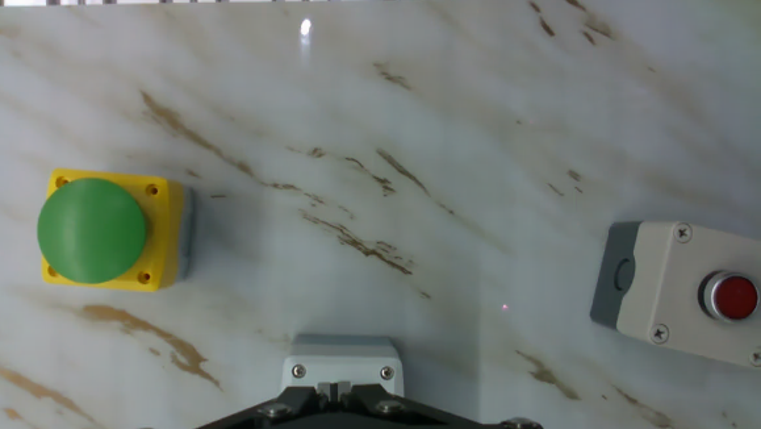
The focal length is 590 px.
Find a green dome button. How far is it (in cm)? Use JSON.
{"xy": [91, 225], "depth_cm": 33.4}
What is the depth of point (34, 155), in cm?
42.1
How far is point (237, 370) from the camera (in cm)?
42.4
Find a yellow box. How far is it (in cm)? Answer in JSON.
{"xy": [158, 194], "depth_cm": 35.9}
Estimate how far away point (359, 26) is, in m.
0.426
